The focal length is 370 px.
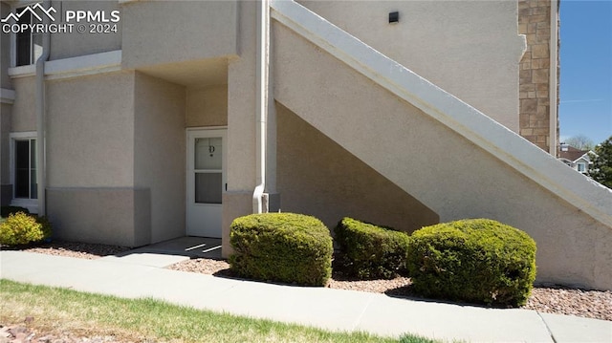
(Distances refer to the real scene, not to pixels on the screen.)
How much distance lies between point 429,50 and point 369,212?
3.77 meters

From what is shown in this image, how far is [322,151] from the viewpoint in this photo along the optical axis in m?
8.44

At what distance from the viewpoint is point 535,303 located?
4727 millimetres

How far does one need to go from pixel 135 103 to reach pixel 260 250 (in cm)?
450

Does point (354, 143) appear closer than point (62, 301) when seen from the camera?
No

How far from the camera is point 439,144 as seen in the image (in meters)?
5.81

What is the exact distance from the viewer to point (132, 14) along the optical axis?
7.67 meters

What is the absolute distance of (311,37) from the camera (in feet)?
21.4

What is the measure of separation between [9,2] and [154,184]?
6.48 metres

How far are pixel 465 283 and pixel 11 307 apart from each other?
5.60 metres

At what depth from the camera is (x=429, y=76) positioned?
26.4 ft

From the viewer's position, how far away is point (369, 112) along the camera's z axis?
245 inches

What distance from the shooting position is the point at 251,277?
582 cm

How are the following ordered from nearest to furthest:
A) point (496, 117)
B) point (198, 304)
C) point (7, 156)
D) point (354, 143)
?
point (198, 304) < point (354, 143) < point (496, 117) < point (7, 156)

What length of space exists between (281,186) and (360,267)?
324 cm

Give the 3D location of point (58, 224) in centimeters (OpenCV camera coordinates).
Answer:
(-571, 121, 857)

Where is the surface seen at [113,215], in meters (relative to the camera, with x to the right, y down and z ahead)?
(-4.16, 0.95, 8.02)

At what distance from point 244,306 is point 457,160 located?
379cm

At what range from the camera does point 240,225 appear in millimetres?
5855

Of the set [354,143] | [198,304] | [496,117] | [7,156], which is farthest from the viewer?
[7,156]

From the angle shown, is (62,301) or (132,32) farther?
(132,32)

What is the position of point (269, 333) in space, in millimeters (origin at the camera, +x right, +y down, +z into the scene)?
(-373, 1646, 3758)
